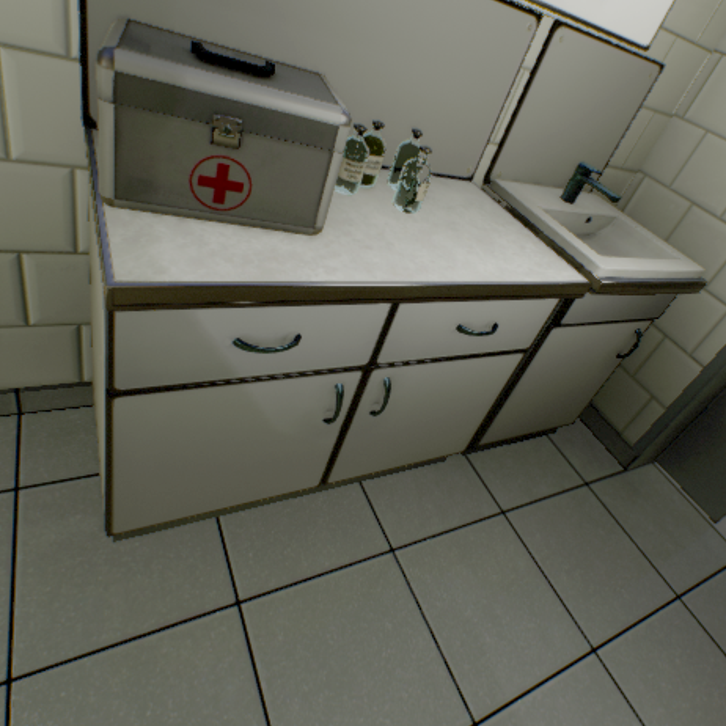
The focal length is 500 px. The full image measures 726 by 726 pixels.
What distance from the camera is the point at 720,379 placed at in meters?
1.99

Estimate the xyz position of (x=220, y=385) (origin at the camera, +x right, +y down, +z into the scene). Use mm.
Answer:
(-316, 46, 1161)

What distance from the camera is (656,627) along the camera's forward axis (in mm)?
1755

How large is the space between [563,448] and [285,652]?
149 cm

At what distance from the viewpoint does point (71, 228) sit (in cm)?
135

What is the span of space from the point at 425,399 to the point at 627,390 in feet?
4.10

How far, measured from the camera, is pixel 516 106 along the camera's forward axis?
1612 mm

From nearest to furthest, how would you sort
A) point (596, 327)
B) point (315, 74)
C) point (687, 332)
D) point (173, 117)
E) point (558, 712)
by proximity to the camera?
point (173, 117)
point (315, 74)
point (558, 712)
point (596, 327)
point (687, 332)

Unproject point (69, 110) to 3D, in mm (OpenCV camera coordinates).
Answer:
(-671, -584, 1159)

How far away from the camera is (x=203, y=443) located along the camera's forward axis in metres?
1.28

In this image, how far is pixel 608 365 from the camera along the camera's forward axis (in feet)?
6.57

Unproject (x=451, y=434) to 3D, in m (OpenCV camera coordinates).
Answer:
(0.32, 0.25, 1.82)

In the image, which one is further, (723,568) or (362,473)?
(723,568)

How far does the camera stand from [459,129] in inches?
62.7

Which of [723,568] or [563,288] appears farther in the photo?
[723,568]

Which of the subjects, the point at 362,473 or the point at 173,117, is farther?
the point at 362,473

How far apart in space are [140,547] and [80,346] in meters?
0.64

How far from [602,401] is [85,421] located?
2179 mm

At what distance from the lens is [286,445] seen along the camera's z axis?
4.70 feet

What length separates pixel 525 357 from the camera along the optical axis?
170 centimetres

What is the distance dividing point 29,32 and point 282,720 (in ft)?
5.37

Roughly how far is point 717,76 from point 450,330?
1.58 m

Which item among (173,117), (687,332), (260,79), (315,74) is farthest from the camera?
(687,332)
